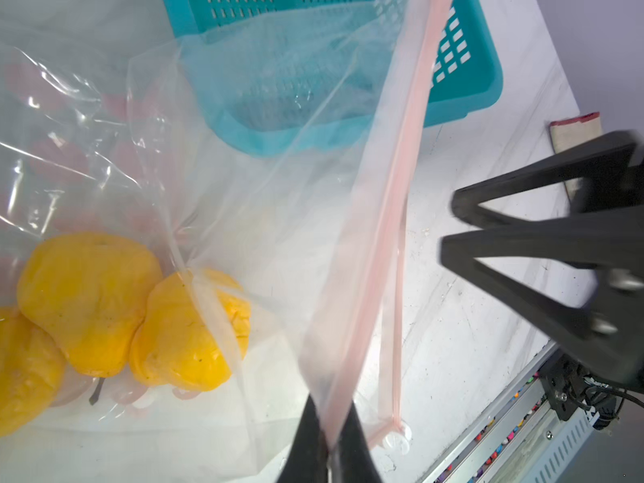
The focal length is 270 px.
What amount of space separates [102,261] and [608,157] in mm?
278

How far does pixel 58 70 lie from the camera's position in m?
0.222

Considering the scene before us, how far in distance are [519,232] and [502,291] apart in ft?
0.096

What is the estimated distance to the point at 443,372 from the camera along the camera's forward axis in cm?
30.7

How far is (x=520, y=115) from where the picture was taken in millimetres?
413

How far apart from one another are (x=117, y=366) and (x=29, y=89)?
0.209 m

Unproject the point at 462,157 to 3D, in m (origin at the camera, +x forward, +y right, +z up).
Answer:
(0.359, 0.192, 0.108)

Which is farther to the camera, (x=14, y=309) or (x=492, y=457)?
(x=492, y=457)

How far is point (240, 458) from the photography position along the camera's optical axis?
231mm

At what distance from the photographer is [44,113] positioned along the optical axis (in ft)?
0.710

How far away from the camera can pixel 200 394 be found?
0.228 m

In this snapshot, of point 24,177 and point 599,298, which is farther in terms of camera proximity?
point 24,177

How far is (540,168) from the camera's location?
0.131 metres

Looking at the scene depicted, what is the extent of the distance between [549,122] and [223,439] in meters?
0.613

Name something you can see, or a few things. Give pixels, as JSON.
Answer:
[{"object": "zip-top bag", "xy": [245, 188]}]

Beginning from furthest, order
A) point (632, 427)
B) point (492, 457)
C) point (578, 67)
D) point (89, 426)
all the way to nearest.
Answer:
point (578, 67) > point (632, 427) > point (492, 457) > point (89, 426)

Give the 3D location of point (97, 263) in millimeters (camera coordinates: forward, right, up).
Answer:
(173, -137, -12)

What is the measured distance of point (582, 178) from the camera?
12.8 centimetres
